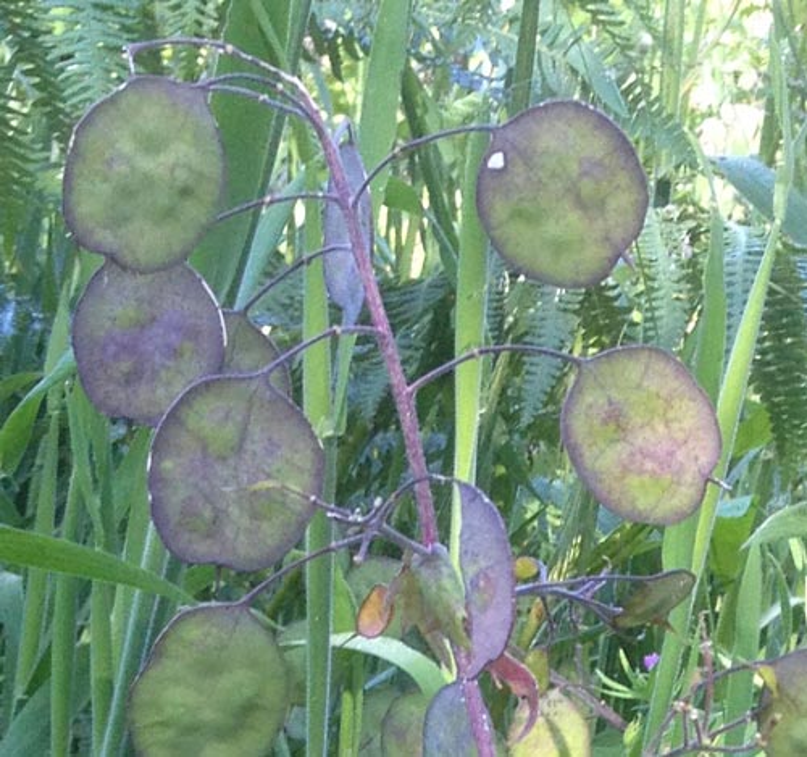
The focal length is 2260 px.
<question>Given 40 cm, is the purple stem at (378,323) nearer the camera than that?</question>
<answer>No</answer>
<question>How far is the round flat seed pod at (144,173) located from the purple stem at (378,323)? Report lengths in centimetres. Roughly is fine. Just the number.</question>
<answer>6</answer>
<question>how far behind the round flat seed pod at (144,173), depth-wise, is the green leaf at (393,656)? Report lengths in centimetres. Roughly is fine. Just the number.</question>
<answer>9</answer>
